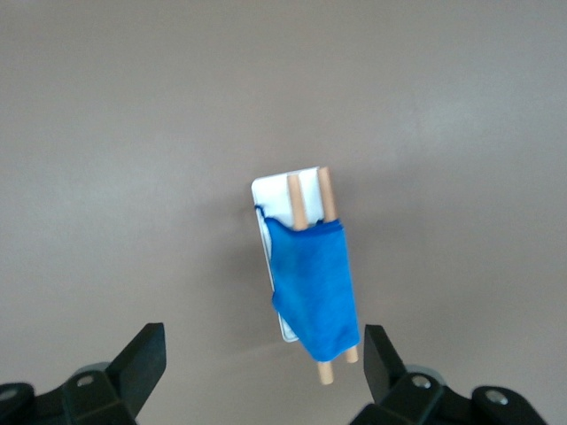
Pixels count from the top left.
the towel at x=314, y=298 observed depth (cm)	38
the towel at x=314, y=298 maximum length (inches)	6
